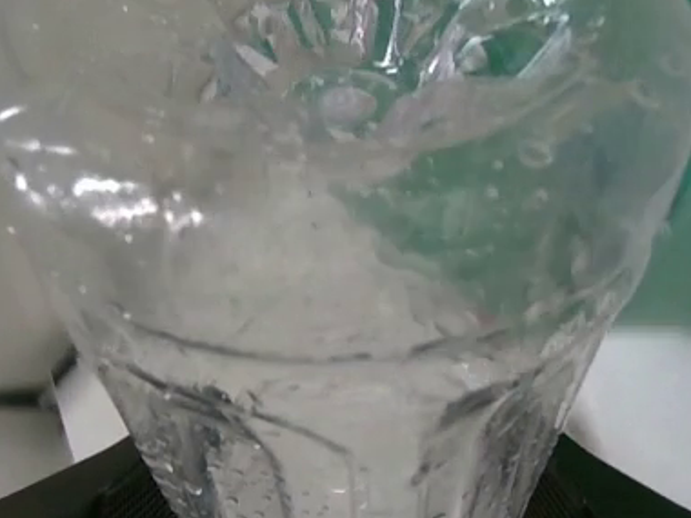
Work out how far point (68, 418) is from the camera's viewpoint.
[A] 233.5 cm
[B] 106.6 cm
B
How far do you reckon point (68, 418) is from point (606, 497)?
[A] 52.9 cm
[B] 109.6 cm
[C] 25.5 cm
B
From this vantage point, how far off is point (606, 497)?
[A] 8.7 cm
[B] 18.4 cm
A
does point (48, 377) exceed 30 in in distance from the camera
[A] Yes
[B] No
A
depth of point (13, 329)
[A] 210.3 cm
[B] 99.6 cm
B
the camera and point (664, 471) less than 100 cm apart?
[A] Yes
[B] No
A
